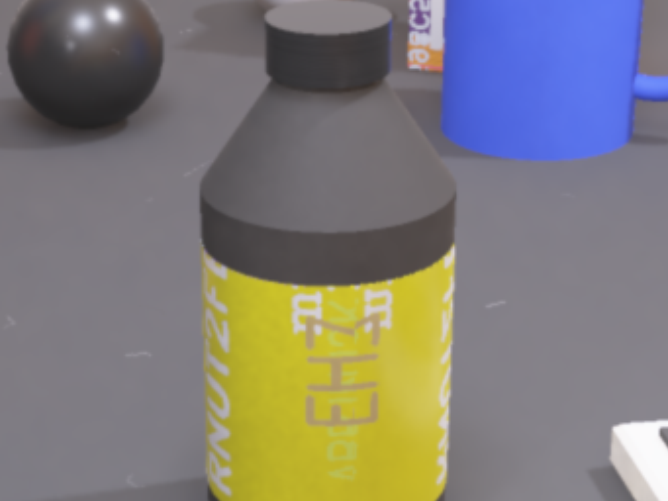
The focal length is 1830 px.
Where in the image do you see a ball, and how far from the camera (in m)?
(85, 49), 0.744 m

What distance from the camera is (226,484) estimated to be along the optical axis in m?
0.465

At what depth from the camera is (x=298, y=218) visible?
42.5 centimetres

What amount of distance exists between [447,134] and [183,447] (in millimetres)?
283

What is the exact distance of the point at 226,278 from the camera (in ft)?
1.447

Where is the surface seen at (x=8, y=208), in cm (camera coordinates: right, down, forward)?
(-12.5, -1.6, 70.0)

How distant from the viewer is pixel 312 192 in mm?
426

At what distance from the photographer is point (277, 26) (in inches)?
16.88

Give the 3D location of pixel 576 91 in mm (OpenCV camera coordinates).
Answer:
(96, -63, 739)

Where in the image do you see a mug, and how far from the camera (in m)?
(559, 26), 0.727 m

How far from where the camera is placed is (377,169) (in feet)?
1.409

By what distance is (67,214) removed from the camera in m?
0.694

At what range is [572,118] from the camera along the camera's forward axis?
2.439ft
